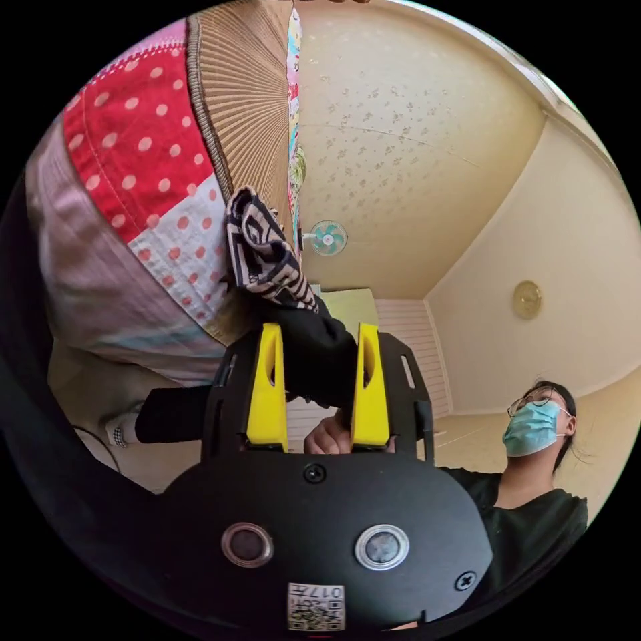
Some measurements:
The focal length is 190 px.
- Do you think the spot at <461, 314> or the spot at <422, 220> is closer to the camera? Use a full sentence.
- In the depth comparison of the spot at <461, 314> and the spot at <422, 220>, the closer one is the spot at <422, 220>.
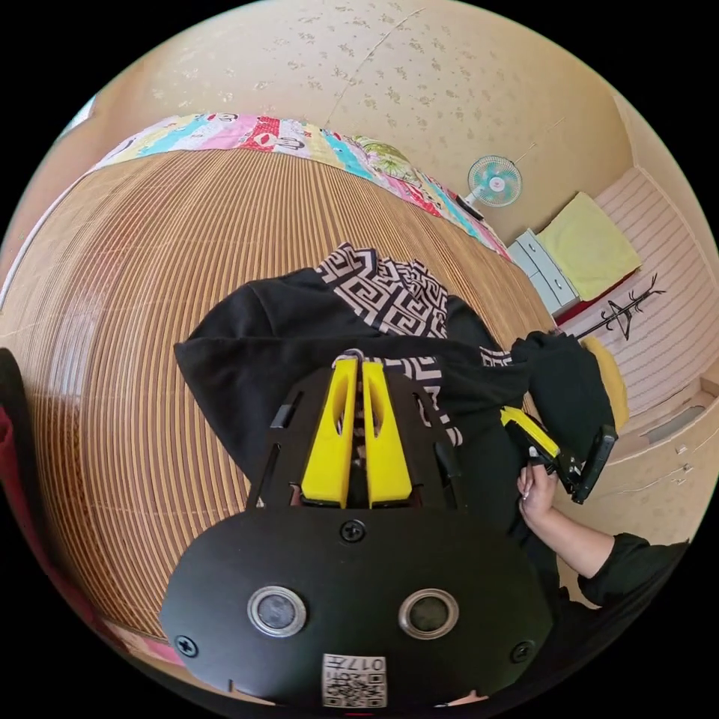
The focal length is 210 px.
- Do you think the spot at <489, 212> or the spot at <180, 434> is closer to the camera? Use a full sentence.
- In the depth comparison of the spot at <489, 212> and the spot at <180, 434>, the closer one is the spot at <180, 434>.
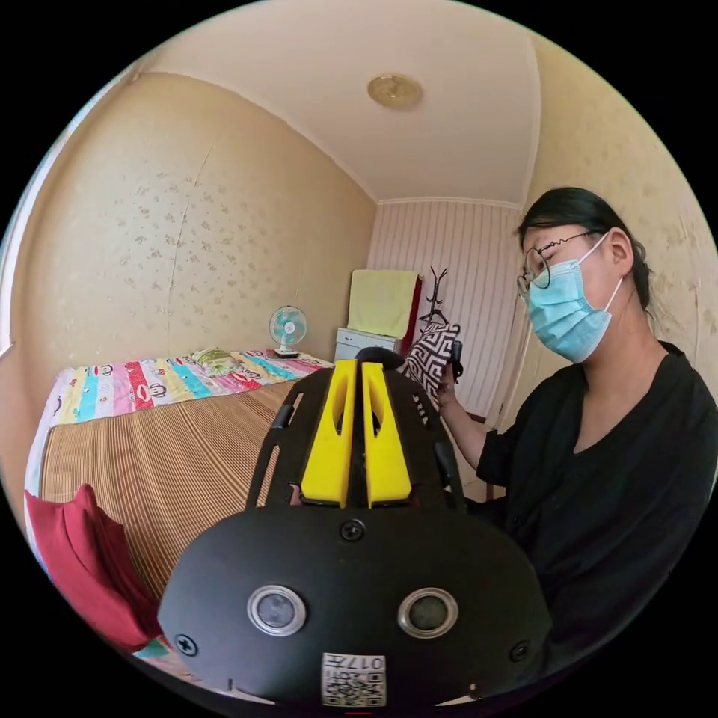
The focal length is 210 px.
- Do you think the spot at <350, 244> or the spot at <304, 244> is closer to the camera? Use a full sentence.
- In the depth comparison of the spot at <350, 244> and the spot at <304, 244>, the closer one is the spot at <304, 244>.
